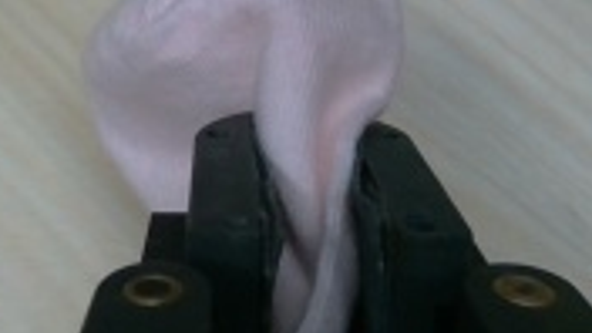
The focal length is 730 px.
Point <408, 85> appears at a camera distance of 6.5 inches.
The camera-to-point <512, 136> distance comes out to 6.4 inches.
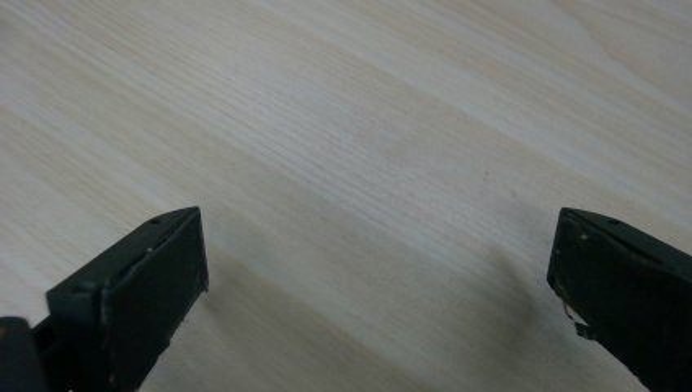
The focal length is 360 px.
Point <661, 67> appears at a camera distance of 5.3 inches.
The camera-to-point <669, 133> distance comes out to 4.9 inches.
